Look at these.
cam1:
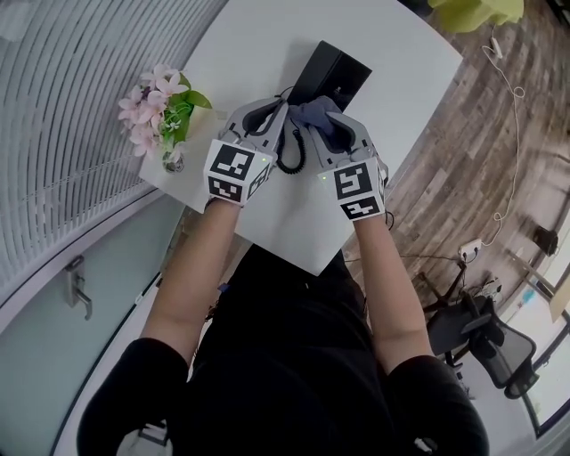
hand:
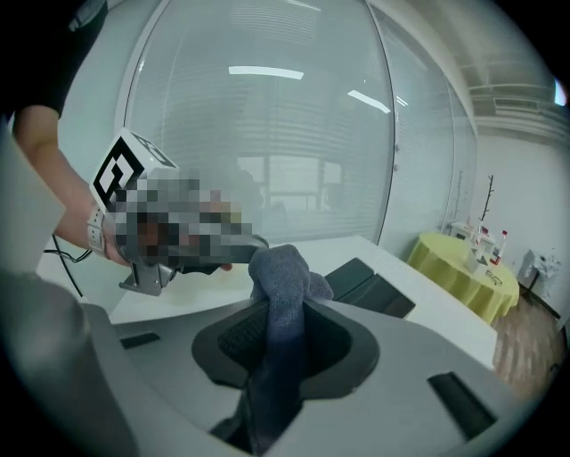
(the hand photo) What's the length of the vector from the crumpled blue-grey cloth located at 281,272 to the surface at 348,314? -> around 5.5 centimetres
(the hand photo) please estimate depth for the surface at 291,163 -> around 42.4 centimetres
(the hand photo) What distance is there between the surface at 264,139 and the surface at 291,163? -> around 11.5 centimetres
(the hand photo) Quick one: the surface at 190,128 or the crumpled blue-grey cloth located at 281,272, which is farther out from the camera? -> the surface at 190,128
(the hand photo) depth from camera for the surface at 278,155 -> around 40.5 centimetres
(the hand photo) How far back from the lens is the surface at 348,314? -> around 6.8 centimetres
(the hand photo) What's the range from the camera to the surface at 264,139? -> around 37.5 centimetres
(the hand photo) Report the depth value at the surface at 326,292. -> around 11.1 centimetres
